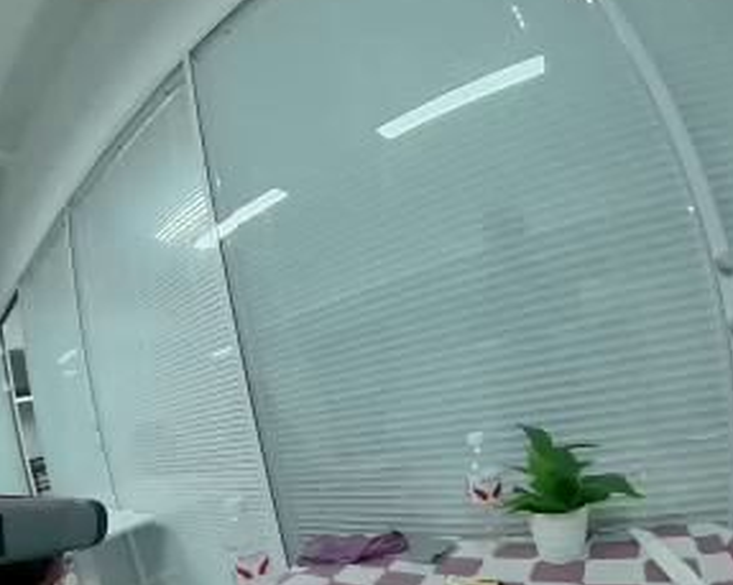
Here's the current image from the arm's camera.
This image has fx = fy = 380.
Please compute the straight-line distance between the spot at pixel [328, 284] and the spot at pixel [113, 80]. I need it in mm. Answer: 1605 millimeters
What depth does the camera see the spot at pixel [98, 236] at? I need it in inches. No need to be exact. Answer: 62 inches
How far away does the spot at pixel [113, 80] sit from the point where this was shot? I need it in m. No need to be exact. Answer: 1.59 meters
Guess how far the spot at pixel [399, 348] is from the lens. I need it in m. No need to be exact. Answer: 0.86 meters
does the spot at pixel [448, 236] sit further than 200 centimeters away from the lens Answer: No
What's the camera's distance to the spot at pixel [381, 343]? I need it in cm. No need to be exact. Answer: 88 centimeters
